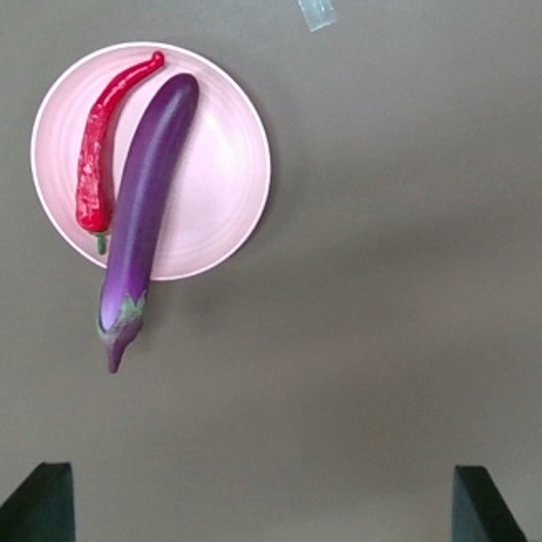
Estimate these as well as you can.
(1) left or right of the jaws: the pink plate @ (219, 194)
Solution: left
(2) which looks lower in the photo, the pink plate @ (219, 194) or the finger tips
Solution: the finger tips
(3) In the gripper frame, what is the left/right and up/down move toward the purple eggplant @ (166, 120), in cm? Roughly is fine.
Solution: left 10 centimeters, then up 12 centimeters
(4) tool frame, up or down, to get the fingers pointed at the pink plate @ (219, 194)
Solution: up
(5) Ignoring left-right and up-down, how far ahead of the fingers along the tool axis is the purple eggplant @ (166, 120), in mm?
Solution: 352 millimeters
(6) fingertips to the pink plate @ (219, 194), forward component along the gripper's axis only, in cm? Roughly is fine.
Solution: 40 centimeters
